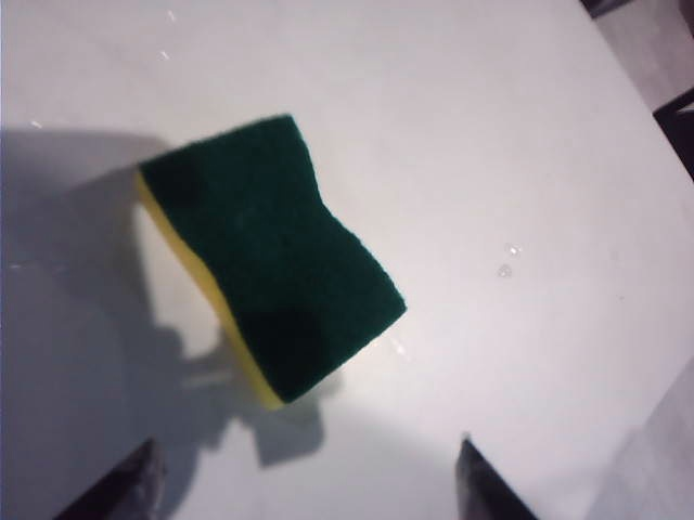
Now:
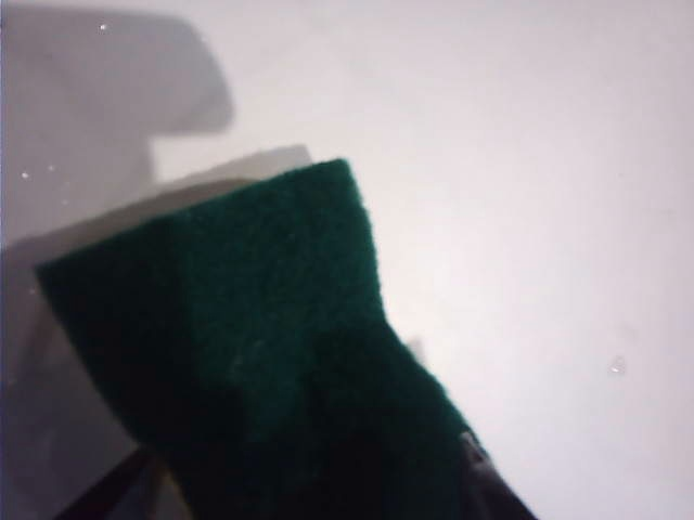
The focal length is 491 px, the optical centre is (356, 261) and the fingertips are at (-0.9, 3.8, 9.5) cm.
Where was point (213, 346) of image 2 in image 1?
[227, 207]
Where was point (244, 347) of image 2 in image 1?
[244, 209]
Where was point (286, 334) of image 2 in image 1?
[265, 204]
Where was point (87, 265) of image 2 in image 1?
[167, 165]
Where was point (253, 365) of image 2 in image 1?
[248, 219]
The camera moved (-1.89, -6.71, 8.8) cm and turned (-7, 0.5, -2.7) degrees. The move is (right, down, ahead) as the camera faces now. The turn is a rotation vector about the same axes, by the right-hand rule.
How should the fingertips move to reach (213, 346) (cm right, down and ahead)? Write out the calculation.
Same point in image 1: (227, 207)
Lens distortion: small
Without the rotation = (227, 207) rotated by (7, -0.5, 2.7) degrees = (224, 139)
Shift in y = 139 − 346 = -207 px
Pixels from centre = 139 − 261 = -122 px
Depth = (focal length × move down − pixels from centre × move ahead) ÷ shift = (491 × (-6.71) − (-122) × 8.8) ÷ (-207) = (-3294.61 − (-1073.6)) ÷ (-207) = -2221.01 ÷ (-207) = 10.7 cm
Right of the camera = (x − centre x) × depth ÷ focal length = (213 − 356) × 10.7 ÷ 491 = -3.1 cm
Down from the camera = (y − centre y) × depth ÷ focal length = (346 − 261) × 10.7 ÷ 491 = 1.9 cm
Offset = (right, down, depth) − fingertips = (-3.1, 1.9, 10.7) − (-0.9, 3.8, 9.5) = (-2.2, -1.9, 1.2) cm
Between the fingers? no
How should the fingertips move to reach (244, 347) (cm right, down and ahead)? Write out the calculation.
Same point in image 1: (244, 209)
Lens distortion: small
Without the rotation = (244, 209) rotated by (7, -0.5, 2.7) degrees = (241, 142)
Shift in y = 142 − 347 = -205 px
Pixels from centre = 142 − 261 = -119 px
Depth = (focal length × move down − pixels from centre × move ahead) ÷ shift = (491 × (-6.71) − (-119) × 8.8) ÷ (-205) = (-3294.61 − (-1047.2)) ÷ (-205) = -2247.41 ÷ (-205) = 11.0 cm
Right of the camera = (x − centre x) × depth ÷ focal length = (244 − 356) × 11.0 ÷ 491 = -2.5 cm
Down from the camera = (y − centre y) × depth ÷ focal length = (347 − 261) × 11.0 ÷ 491 = 1.9 cm
Offset = (right, down, depth) − fingertips = (-2.5, 1.9, 11.0) − (-0.9, 3.8, 9.5) = (-1.6, -1.9, 1.5) cm
Between the fingers? no
